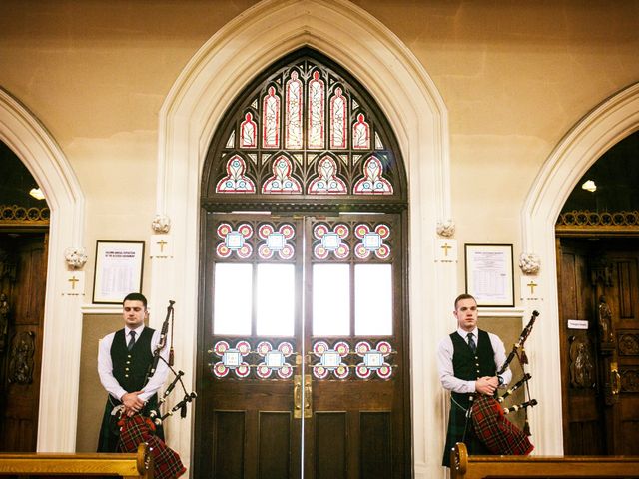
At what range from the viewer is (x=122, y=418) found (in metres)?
4.03

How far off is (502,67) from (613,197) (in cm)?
139

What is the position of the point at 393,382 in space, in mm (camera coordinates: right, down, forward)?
(563, 1083, 4969)

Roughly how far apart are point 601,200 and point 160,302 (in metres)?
3.56

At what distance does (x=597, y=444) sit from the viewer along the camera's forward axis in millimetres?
5348

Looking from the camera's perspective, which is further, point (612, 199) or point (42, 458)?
point (612, 199)

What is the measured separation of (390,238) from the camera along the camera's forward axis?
518 centimetres

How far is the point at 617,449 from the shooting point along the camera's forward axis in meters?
5.30

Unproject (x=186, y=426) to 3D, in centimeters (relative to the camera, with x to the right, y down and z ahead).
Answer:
(-95, 134, 469)

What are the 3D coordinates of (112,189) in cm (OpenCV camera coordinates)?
(-156, -38, 494)

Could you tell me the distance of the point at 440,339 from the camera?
475cm

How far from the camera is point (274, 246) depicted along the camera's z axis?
5.14m

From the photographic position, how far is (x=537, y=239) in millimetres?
4895

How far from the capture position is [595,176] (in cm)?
536

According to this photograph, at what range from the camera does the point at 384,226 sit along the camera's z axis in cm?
520

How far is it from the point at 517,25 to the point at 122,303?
370 centimetres

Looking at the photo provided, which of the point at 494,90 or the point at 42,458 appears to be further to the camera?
the point at 494,90

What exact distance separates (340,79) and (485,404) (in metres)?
2.79

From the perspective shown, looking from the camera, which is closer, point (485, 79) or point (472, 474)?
point (472, 474)

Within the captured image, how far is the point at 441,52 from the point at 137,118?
7.90 feet

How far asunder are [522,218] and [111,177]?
10.2 ft
